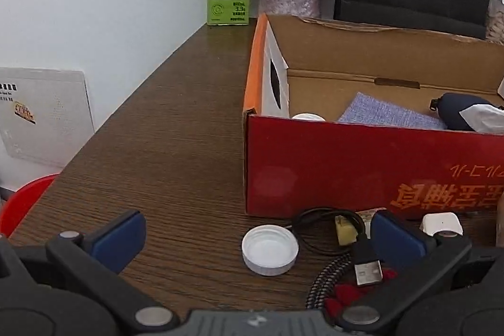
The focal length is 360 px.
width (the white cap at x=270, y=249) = 30 millimetres
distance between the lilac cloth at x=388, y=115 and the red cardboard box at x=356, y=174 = 152 millimetres
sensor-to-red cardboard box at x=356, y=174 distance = 184 millimetres
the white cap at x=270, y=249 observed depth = 177 millimetres
